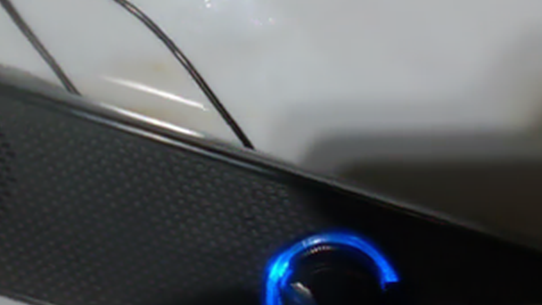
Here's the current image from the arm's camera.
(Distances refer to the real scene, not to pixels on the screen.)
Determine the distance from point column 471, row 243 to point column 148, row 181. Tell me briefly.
Best guess: 3.4 in.
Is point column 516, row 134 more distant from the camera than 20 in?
no
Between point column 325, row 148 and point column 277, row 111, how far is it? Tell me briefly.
About 0.8 in, straight-line.
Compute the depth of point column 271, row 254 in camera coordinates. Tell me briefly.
Roughly 8.3 in.
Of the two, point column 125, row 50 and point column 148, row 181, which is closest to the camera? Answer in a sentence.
Pretty sure it's point column 148, row 181.
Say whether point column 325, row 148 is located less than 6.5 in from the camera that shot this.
no
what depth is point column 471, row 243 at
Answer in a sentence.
That's 8.4 in.
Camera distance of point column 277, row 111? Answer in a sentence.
I'd say 10.8 in.
